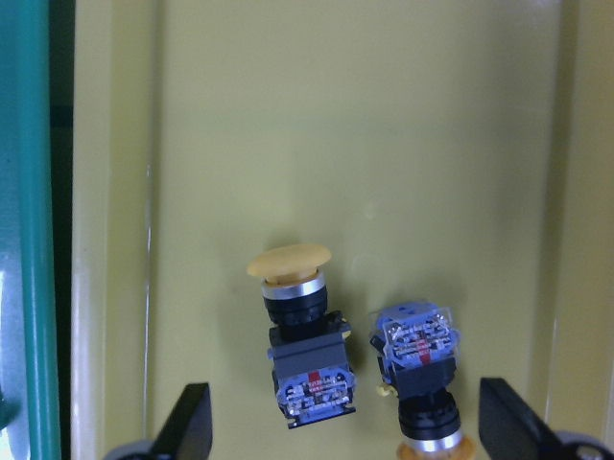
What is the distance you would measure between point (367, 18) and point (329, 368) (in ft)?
0.548

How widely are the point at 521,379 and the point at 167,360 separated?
7.38 inches

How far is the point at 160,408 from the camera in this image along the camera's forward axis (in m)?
0.219

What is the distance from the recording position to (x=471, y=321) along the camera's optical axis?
23.7cm

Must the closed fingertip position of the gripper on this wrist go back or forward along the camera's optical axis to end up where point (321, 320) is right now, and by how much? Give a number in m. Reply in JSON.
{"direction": "forward", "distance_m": 0.041}

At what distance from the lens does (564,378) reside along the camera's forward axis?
0.779 feet

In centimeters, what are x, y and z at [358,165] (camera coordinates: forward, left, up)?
(22.2, -2.5, 3.2)

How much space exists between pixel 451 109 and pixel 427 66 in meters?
0.025

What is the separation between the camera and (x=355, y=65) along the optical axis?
218mm

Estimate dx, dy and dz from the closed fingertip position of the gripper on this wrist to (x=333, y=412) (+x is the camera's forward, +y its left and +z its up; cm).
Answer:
(4.2, 0.1, -2.5)

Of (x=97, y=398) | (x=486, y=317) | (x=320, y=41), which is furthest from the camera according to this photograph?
(x=486, y=317)

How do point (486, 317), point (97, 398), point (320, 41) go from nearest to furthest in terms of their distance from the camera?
point (97, 398)
point (320, 41)
point (486, 317)

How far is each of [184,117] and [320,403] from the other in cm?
14.6

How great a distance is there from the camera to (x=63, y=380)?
19.8 centimetres

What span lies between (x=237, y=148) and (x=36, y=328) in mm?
116

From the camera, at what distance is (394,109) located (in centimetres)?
22.2

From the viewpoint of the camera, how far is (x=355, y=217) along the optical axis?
8.83 inches

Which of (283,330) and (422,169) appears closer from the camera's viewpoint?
(283,330)

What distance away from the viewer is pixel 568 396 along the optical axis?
23.5 cm

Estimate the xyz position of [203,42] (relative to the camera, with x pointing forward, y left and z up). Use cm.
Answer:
(20.7, 4.9, 8.7)

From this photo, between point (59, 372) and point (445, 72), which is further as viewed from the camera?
point (445, 72)

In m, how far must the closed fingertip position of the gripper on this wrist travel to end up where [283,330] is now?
0.048

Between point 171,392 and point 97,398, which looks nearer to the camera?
point 97,398

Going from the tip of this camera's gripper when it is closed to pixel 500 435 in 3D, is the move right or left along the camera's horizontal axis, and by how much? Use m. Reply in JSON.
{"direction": "right", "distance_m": 0.044}

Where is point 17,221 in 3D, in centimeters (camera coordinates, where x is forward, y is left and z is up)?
(20.3, 13.3, 0.4)

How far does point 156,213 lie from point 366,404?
145 millimetres

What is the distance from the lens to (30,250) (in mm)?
181
